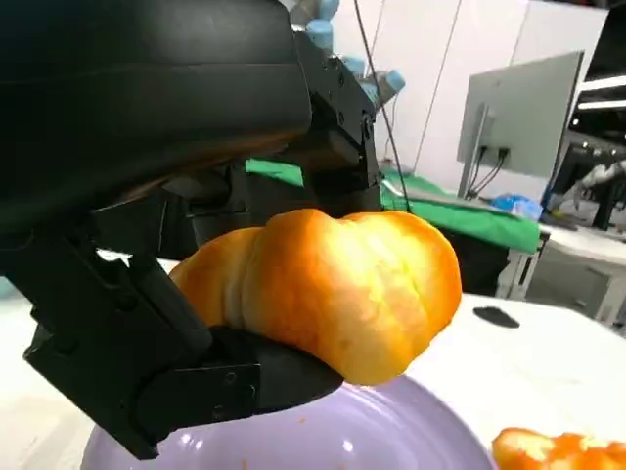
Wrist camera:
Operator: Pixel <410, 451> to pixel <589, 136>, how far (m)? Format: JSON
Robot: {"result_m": 5.562}
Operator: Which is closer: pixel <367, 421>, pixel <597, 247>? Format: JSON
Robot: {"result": "pixel <367, 421>"}
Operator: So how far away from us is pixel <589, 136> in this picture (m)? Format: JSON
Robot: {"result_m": 4.573}
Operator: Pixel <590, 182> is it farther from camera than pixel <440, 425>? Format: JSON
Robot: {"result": true}
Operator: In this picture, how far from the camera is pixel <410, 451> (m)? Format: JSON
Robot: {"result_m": 0.223}
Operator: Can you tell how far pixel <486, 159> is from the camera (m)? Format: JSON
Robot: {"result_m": 1.312}
